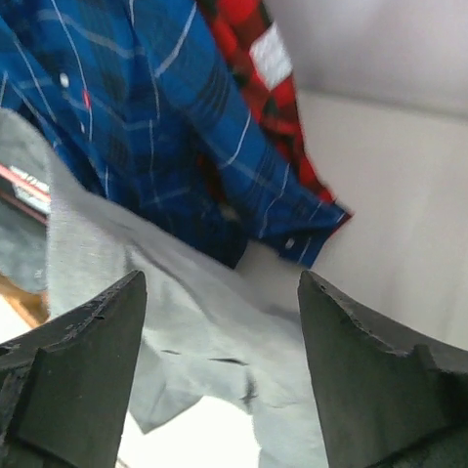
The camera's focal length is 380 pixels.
so is the blue plaid shirt at (123, 81) left of the tool tip or what Yes.
How far is the blue plaid shirt at (123, 81) beyond where the jaws currently end, along the gripper axis in cm? 32.8 cm.
